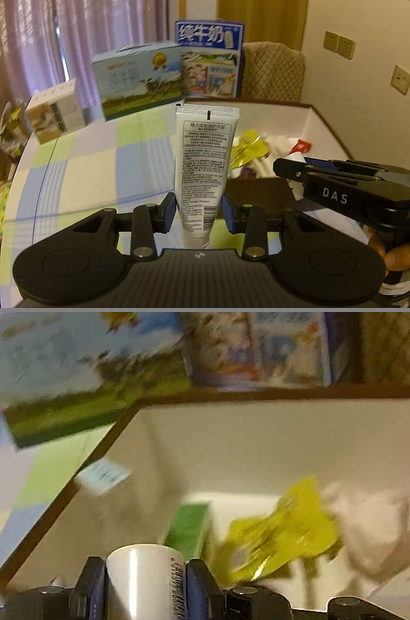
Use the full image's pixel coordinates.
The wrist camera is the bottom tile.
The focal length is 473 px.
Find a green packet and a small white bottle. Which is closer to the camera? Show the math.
Green packet: at (188, 526), depth ≈ 37.4 cm
Small white bottle: at (144, 614), depth ≈ 12.4 cm
Comparison: 12.4 < 37.4
Closer: small white bottle
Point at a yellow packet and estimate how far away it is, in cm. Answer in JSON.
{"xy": [285, 526], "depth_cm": 37.4}
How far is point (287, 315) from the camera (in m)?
0.58
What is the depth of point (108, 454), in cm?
40.5
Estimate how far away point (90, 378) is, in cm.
64.3
